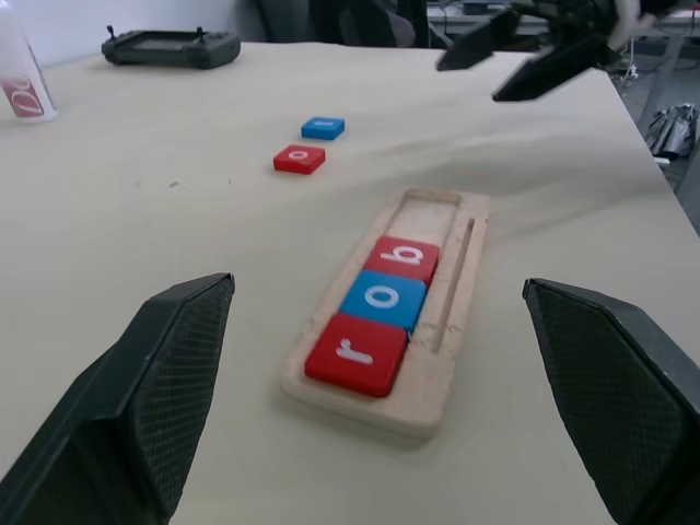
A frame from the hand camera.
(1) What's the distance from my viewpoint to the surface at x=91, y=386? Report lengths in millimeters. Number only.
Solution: 60
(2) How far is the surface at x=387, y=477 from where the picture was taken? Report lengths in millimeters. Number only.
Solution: 145
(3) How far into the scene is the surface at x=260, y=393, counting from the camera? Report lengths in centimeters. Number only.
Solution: 17.4
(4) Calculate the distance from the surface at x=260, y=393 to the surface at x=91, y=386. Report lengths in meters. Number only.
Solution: 0.119
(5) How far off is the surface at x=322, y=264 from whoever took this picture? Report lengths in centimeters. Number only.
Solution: 24.1
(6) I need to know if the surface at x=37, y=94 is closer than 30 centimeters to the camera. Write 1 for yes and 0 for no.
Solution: 0
